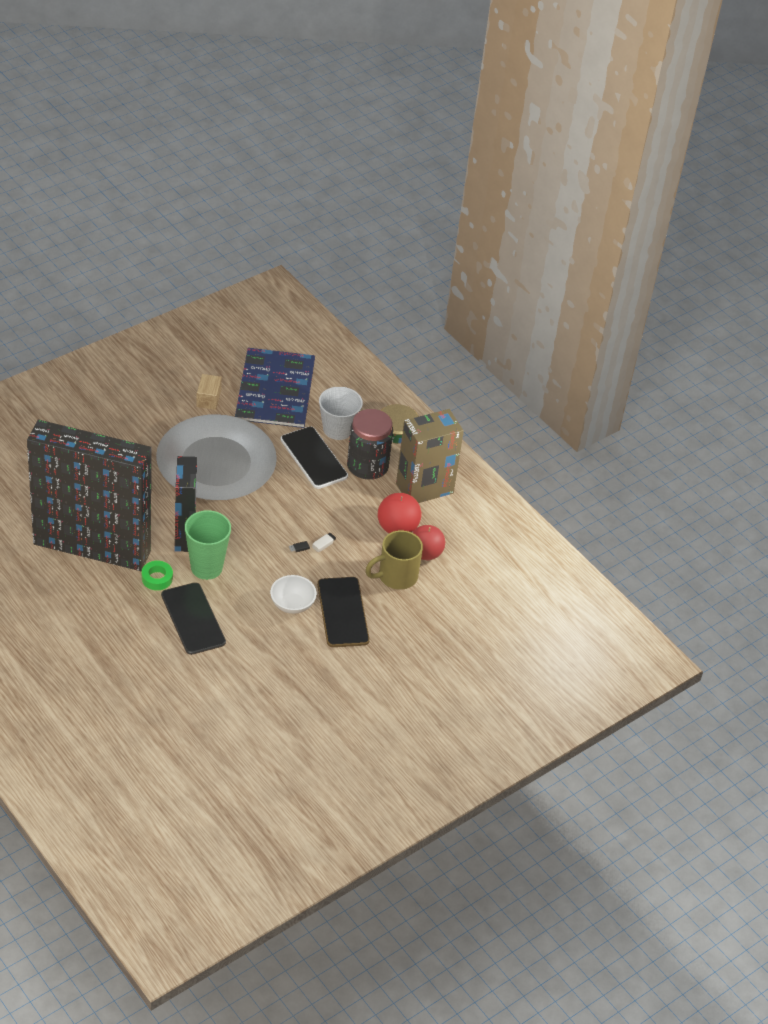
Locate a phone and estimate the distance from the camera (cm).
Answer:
(314, 457), 396.3 cm

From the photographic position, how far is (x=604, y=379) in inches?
192.39

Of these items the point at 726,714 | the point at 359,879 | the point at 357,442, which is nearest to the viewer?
the point at 359,879

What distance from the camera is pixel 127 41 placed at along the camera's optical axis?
606.9cm

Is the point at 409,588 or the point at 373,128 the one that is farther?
the point at 373,128

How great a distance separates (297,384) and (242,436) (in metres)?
0.19

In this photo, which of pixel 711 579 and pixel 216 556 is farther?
pixel 711 579

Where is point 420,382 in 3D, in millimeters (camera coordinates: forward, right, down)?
(5162, 93, -330)

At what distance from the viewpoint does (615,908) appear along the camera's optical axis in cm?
414.2

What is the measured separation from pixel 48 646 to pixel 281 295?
3.463ft

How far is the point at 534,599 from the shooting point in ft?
12.37

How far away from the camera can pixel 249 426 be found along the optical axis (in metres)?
4.00

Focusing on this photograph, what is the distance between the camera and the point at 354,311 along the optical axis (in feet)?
17.48

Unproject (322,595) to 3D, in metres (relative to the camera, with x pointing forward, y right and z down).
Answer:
(3.723, -0.113, 0.154)

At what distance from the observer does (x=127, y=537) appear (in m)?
3.68

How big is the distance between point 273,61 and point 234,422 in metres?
2.37

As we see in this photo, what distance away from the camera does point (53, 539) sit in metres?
3.73

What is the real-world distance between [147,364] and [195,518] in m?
0.54
